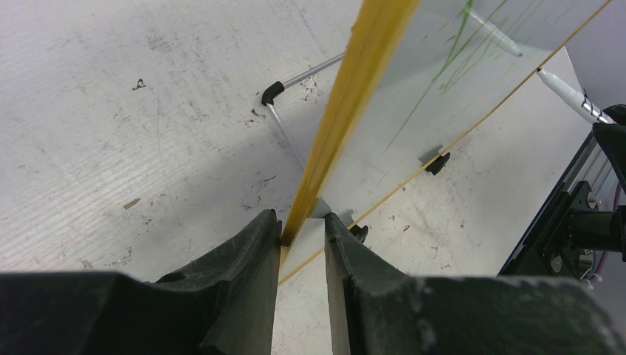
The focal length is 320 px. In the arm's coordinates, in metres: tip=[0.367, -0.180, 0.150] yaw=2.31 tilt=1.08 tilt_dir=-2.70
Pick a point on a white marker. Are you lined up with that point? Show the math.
White marker: at (574, 99)
Where the gripper would land if lowered vertically: (228, 217)
Gap right in the image ~ 0.196 m
Gap up in the image ~ 0.084 m
Image right, in the arm's axes = (cos(yaw), sin(yaw)) = (cos(2.31), sin(2.31)) = (-0.674, 0.739)
Image up, in the arm's axes = (-sin(yaw), cos(yaw)) = (-0.739, -0.674)
Move = gap right * image right + gap up * image up = 0.196 * (-0.674, 0.739) + 0.084 * (-0.739, -0.674) = (-0.194, 0.088) m
Goal = tip + move = (0.367, -0.180) + (-0.194, 0.088) = (0.173, -0.092) m
Length of the move = sqrt((-0.194)**2 + 0.088**2) = 0.213 m
Lined up (within 0.02 m)? 0.213 >= 0.02, so no
